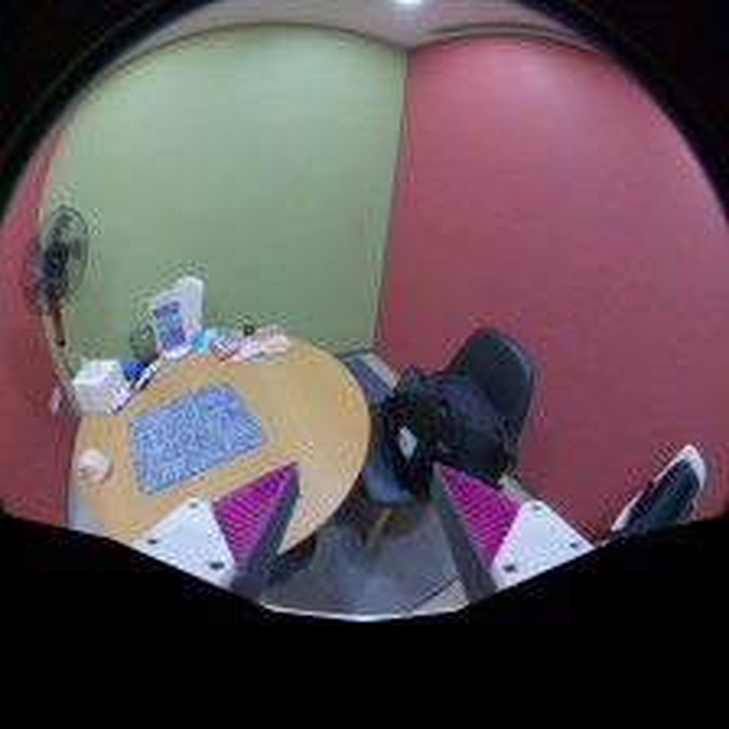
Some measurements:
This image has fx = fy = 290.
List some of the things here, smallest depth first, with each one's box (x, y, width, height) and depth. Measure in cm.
blue patterned placemat: [127, 381, 137, 114], 49.7 cm
blue plastic object: [120, 358, 20, 23], 60.8 cm
dark mesh cup: [130, 325, 26, 43], 65.1 cm
black backpack: [384, 368, 133, 130], 65.2 cm
white sign stand: [150, 290, 42, 68], 66.5 cm
black chair: [358, 329, 176, 218], 92.4 cm

